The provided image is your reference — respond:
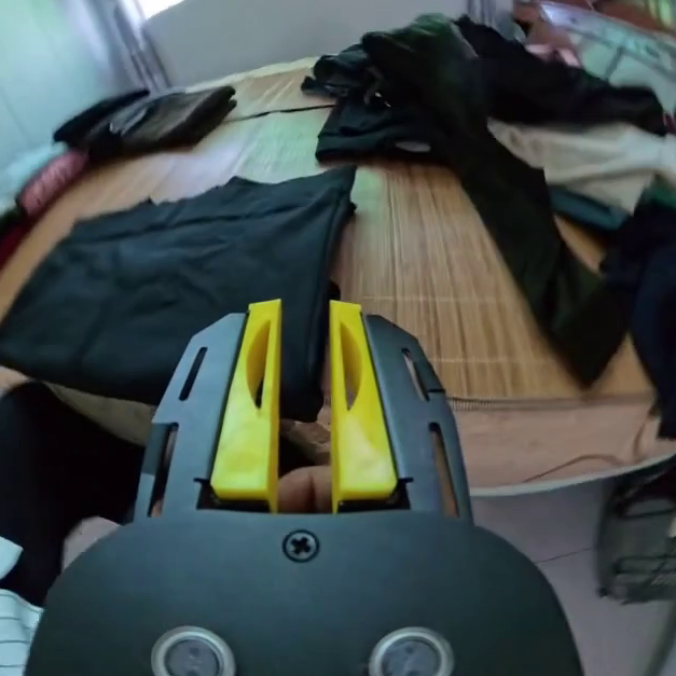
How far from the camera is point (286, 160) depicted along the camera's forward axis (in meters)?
0.508

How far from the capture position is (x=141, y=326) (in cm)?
29.5

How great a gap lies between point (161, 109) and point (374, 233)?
0.906 metres

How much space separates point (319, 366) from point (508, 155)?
0.441m

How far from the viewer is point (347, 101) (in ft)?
1.992

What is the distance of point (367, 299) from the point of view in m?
0.315

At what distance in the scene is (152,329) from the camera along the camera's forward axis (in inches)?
11.43

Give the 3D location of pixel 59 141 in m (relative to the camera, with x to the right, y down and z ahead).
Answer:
(-1.023, -0.723, 0.652)

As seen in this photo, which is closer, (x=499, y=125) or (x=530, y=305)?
(x=530, y=305)

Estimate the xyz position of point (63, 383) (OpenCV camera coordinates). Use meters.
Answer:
(-0.354, 0.066, 0.286)

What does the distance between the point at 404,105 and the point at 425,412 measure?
61.2cm

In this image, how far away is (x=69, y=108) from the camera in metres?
1.123

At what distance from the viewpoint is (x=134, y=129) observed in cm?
66.1

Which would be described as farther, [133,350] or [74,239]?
[74,239]

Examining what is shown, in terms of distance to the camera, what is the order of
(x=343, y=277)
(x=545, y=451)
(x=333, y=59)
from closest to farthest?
1. (x=545, y=451)
2. (x=343, y=277)
3. (x=333, y=59)

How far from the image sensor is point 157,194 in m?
0.511

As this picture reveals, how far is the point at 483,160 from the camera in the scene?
0.384 metres

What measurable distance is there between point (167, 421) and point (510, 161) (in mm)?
527

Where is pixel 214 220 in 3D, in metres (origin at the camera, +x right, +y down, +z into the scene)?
(-0.179, -0.171, 0.393)

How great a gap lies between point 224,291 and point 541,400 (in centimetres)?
33.1

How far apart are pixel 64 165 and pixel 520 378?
132.1cm

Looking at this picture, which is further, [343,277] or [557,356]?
[343,277]

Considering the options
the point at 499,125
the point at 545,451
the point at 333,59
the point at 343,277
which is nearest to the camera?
the point at 545,451
